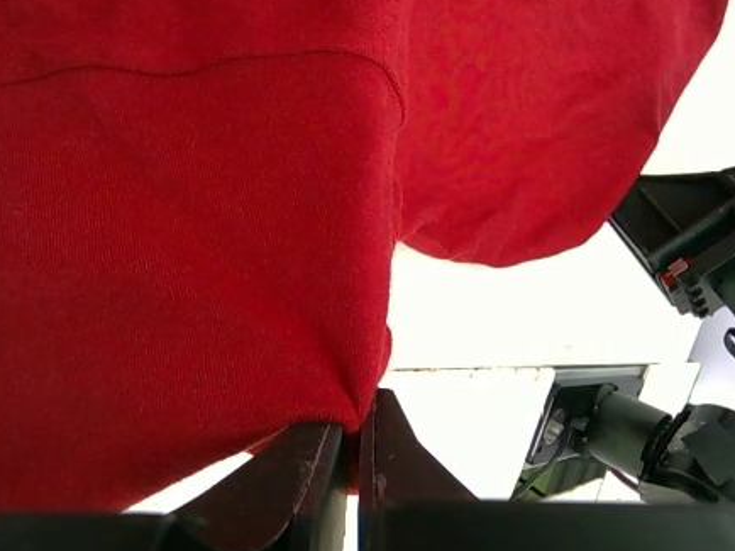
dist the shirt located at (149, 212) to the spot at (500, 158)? approximately 8.9 in
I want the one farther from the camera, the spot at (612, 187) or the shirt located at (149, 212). the spot at (612, 187)
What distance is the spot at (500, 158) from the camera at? approximately 13.8 in
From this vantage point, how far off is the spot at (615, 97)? approximately 15.9 in
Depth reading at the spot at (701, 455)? approximately 18.9 in
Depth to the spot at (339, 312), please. approximately 5.9 in
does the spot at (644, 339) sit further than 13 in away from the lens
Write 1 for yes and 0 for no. 1
